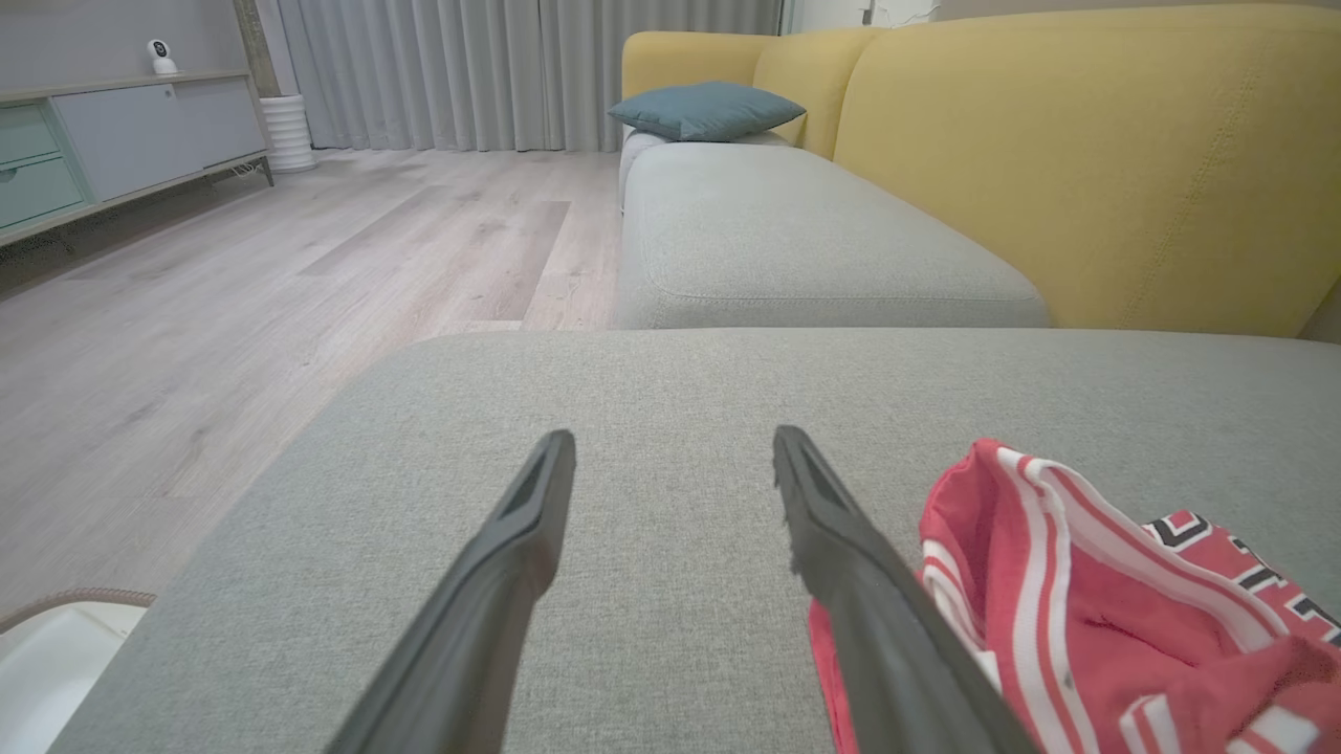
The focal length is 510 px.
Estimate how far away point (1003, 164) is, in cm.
79.8
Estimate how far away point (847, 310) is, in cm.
62.2
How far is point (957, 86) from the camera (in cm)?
92.7
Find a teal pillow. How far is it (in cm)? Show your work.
Position in the image: (705, 110)
Endpoints: (608, 112), (805, 112)
Size in pixels = 805 - 608 = 197 px
True size ≈ 65.1 cm
Distance = focal length * true size / size in pixels = 510 * 65.1 / 197 = 168.5 cm
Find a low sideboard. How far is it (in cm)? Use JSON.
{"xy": [126, 137], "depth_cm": 163.2}
